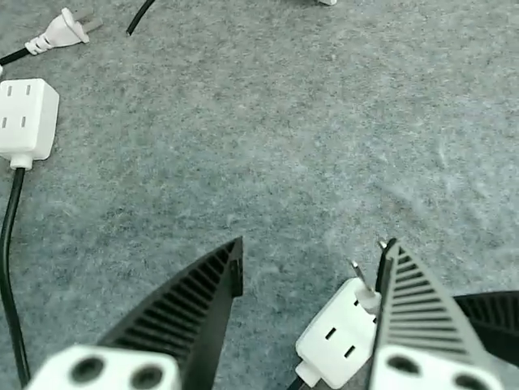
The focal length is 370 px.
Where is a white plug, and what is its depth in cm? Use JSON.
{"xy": [29, 101], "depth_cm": 22.2}
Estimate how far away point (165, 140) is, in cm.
23.2
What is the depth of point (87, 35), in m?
0.252
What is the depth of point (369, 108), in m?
0.237
